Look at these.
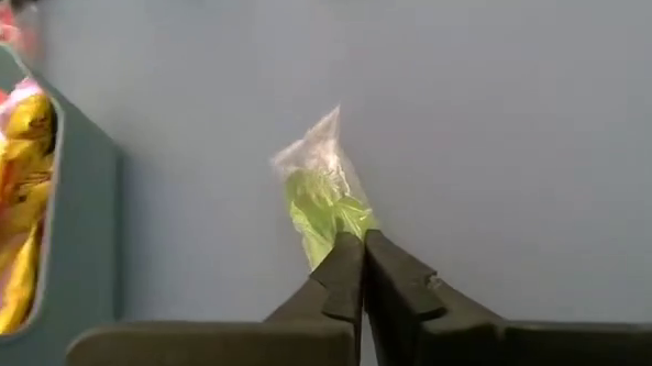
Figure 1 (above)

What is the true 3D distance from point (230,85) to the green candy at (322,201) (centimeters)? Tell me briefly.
Roughly 9.1 centimeters in a straight line.

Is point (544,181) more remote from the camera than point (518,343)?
yep

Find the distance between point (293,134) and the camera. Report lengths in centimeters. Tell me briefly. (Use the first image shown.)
Roughly 15.3 centimeters.

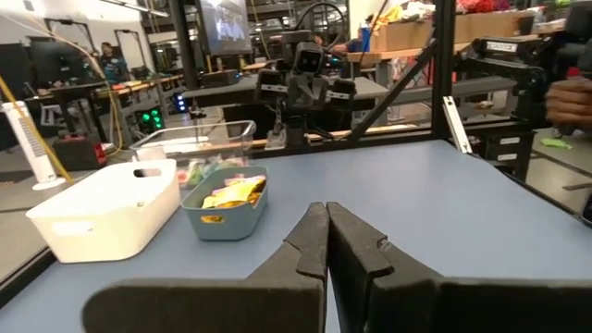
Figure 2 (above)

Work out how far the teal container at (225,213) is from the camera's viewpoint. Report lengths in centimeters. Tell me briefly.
Approximately 40.5 centimeters.

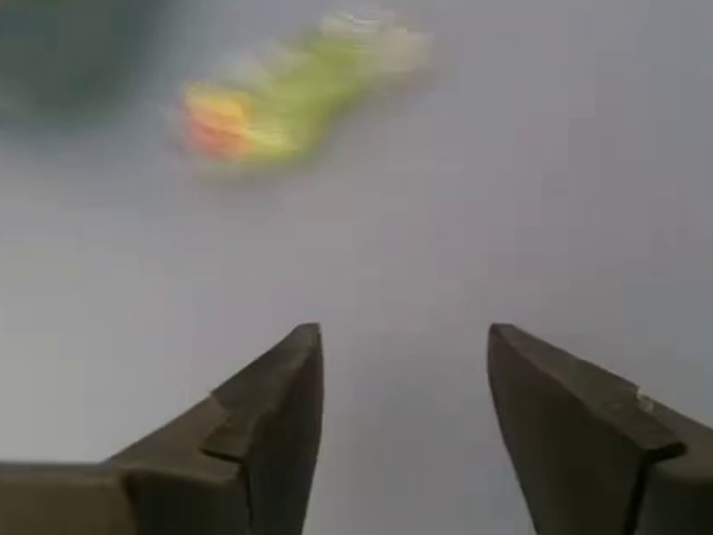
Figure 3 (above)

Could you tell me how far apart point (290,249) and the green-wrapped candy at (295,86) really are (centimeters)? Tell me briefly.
Roughly 4.8 centimeters in a straight line.

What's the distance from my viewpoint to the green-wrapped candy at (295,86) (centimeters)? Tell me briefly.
Roughly 15.4 centimeters.

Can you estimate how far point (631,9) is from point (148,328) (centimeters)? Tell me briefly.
Approximately 14.9 centimeters.

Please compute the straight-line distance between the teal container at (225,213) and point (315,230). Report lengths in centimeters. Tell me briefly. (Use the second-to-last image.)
Roughly 34.3 centimeters in a straight line.

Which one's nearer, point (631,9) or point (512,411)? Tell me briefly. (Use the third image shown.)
point (512,411)

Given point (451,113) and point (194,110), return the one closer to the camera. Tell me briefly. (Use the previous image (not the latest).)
Point (451,113) is closer.

